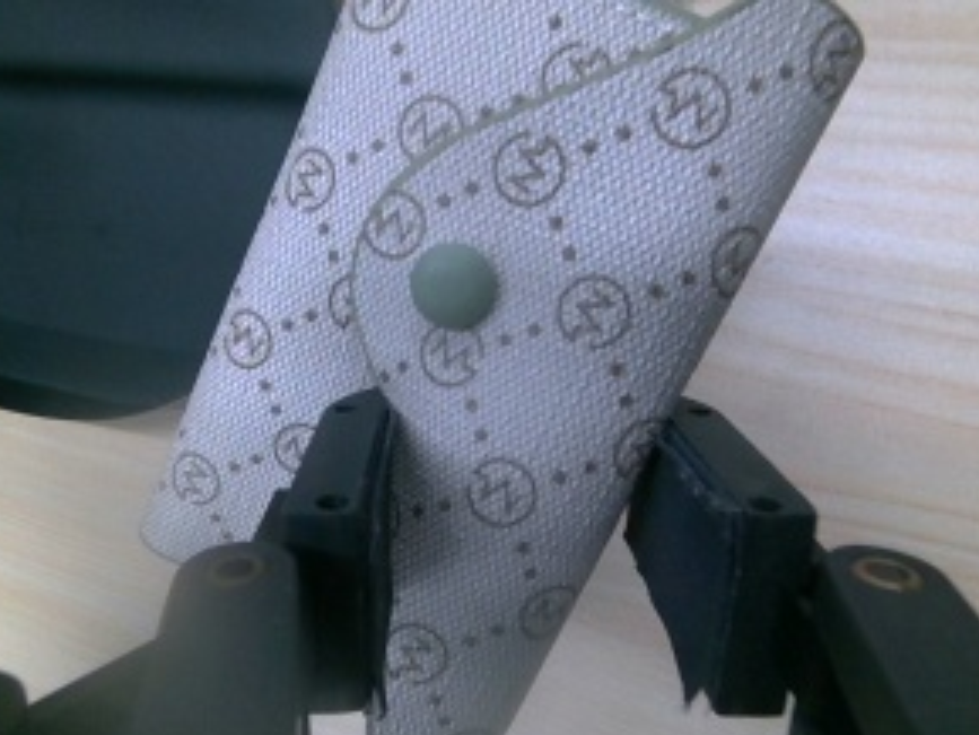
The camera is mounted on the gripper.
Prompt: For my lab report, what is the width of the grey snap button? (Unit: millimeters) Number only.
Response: 10

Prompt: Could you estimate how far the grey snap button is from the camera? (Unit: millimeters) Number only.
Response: 86

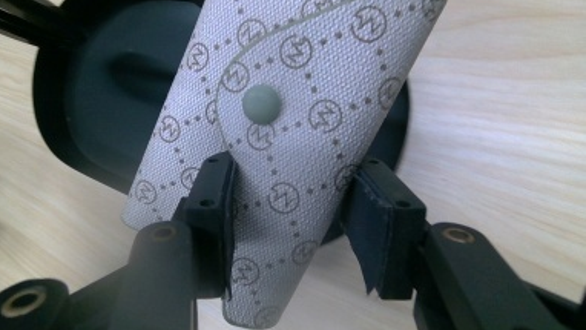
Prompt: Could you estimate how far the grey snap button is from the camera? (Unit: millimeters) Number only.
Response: 89

